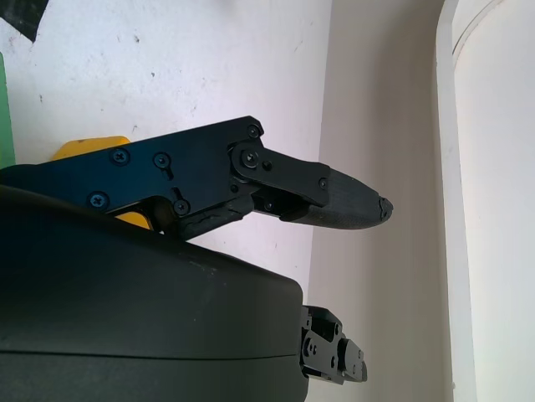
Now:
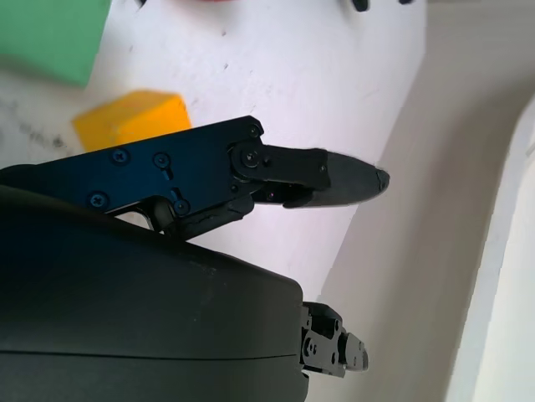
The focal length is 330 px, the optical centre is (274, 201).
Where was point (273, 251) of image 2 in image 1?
[260, 240]
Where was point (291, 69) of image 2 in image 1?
[217, 53]
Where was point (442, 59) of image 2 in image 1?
out of view
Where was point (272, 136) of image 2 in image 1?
hidden
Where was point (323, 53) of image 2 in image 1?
[241, 22]
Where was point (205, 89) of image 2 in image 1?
[140, 109]
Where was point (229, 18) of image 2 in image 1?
[136, 19]
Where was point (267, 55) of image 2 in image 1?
[189, 47]
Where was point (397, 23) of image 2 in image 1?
out of view
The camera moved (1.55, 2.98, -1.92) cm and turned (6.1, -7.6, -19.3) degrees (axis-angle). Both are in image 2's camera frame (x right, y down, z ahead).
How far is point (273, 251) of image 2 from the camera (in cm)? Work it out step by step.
Match in image 1: (260, 240)
Lens distortion: small
Without the rotation = (260, 240) rotated by (-6.1, 7.6, 19.3) degrees = (285, 276)
Disparity in y = 276 - 251 = 25 px
Pixels from centre = 276 - 201 = 75 px
Depth = (focal length · move down - pixels from centre · move ahead) / disparity = (330 · 2.98 - 75 · (-1.92)) / 25 = (983.4 - (-144)) / 25 = 1127.4 / 25 = 45.1 cm
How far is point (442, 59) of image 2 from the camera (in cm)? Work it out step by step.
Match in image 1: out of view, so can't triangulate
Estimated depth ≈ 93.8 cm
